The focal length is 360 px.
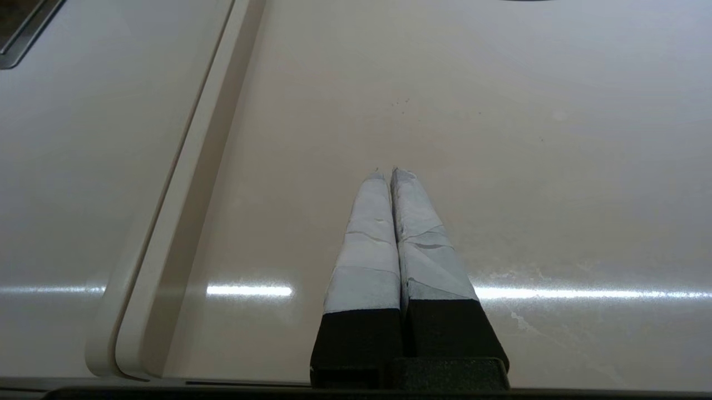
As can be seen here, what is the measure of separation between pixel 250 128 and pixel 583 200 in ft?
0.821

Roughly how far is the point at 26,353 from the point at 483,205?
0.292m

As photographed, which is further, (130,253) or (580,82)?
(580,82)

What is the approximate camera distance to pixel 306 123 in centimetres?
29.4

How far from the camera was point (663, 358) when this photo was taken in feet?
0.599

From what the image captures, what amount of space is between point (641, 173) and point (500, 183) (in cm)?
9.3

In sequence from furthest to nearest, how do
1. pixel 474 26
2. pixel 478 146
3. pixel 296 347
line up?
pixel 474 26
pixel 478 146
pixel 296 347

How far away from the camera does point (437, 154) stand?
264 millimetres

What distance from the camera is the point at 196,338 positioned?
0.688 feet

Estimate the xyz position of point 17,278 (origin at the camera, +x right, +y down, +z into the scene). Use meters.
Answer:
(-0.226, 0.049, 0.239)

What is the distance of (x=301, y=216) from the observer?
247 millimetres

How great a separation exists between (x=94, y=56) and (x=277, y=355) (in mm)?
372

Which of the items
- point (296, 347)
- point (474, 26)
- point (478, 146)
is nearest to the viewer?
point (296, 347)

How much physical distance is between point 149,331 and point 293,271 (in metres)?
0.083

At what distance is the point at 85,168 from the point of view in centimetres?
28.6

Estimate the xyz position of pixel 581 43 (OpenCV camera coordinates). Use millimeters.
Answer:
(196, -141, 313)

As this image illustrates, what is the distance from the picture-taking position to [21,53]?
390 mm

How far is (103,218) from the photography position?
25.8 centimetres

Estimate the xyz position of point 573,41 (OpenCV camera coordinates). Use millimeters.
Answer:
(191, -144, 315)

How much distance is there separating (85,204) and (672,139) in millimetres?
425

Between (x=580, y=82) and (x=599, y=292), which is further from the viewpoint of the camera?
(x=580, y=82)

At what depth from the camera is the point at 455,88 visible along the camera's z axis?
0.982 feet

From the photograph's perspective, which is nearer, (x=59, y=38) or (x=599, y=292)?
(x=599, y=292)
